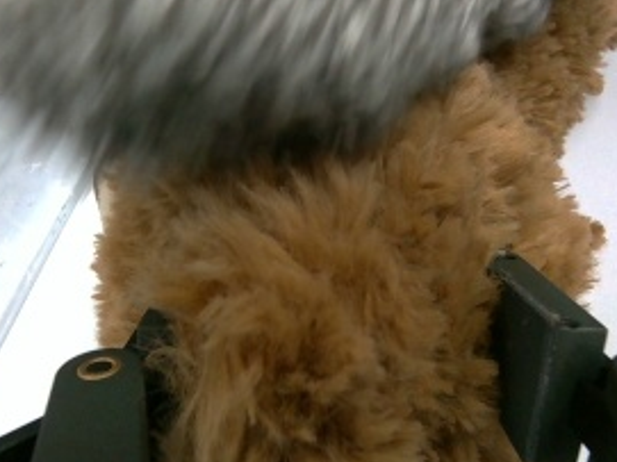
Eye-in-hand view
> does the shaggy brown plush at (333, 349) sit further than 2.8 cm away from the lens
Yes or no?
yes
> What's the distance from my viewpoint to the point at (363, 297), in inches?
2.9 in
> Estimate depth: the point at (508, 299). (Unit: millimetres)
79 mm
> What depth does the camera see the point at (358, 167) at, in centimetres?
8.2 cm
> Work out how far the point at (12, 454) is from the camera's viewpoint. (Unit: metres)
0.063 m
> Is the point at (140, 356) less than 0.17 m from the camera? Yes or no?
yes
